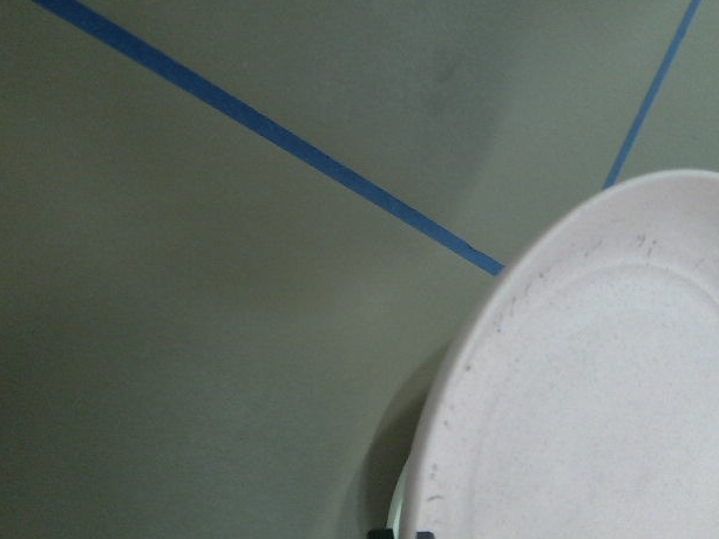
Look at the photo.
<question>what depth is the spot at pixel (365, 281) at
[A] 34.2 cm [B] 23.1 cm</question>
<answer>A</answer>
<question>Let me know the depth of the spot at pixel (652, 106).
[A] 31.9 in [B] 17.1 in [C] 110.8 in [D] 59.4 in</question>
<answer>B</answer>
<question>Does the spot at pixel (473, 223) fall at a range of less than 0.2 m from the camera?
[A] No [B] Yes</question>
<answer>A</answer>
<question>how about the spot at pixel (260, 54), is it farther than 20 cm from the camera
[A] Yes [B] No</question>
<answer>A</answer>
